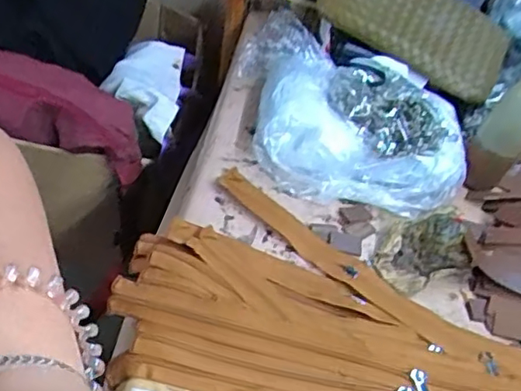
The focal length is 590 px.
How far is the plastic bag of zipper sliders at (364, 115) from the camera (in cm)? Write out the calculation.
Edges: (238, 61), (460, 187)
True span ≈ 25.4 cm
Span in pixels = sqrt((460 - 238)^2 + (187 - 61)^2) = 255 px
Distance from the camera = focal length * true span / span in pixels = 590 * 25.4 / 255 = 58.8 cm
